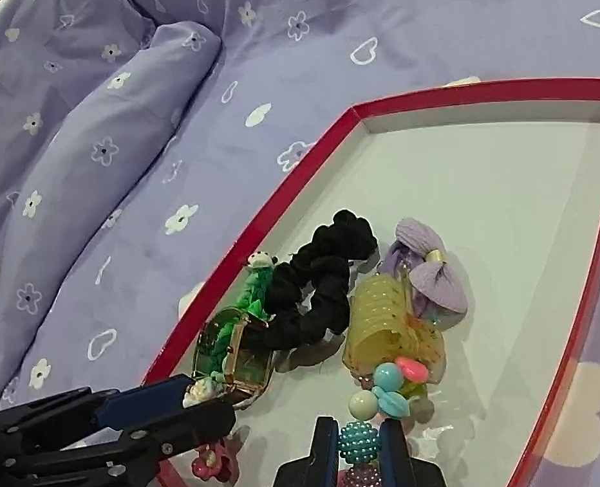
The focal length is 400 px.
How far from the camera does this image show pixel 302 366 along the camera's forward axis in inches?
7.38

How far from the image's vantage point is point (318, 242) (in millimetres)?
218

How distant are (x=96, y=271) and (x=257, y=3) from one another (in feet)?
1.45

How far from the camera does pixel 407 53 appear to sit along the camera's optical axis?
341 millimetres

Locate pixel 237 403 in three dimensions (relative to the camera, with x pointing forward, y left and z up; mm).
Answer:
(193, 34, -81)

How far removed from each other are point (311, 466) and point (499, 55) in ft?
1.05

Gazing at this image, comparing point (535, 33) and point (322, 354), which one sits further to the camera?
point (535, 33)

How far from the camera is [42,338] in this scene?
18.20 inches

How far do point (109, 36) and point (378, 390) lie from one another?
3.033 feet

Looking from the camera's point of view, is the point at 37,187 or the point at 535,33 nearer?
the point at 535,33

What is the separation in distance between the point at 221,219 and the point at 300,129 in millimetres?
113

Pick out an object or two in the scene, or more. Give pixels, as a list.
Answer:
- colourful beaded bracelet (359,442)

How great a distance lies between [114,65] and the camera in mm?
753

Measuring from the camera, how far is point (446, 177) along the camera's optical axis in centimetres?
22.1

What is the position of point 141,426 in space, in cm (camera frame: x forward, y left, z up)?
(14.3, 6.8, -7.2)

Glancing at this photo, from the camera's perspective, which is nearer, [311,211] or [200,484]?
[200,484]

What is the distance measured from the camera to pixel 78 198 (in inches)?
21.37

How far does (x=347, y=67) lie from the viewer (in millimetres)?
396
